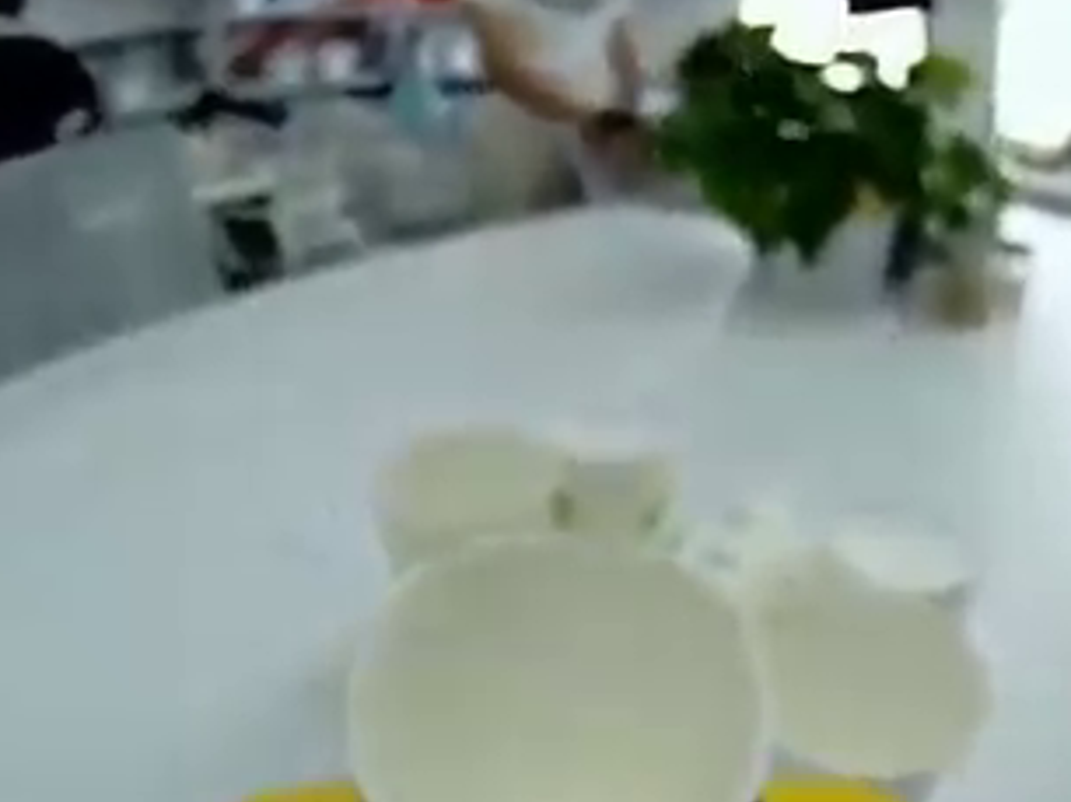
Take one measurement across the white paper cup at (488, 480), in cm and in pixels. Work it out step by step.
Actual size ~ 7.5 cm
Opposite edges: (377, 513), (565, 459)
Size in the image = sqrt((565 - 377)**2 + (513 - 459)**2) = 196 px
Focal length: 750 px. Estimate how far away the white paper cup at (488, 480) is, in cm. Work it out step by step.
Depth = focal length * actual size / size in the image = 750 * 7.5 / 196 = 28.7 cm
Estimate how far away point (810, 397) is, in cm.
53.8
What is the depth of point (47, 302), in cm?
76.9
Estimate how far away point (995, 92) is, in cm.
405.1
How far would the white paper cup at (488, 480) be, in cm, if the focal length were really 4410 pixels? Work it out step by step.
Depth = focal length * actual size / size in the image = 4410 * 7.5 / 196 = 168.8 cm
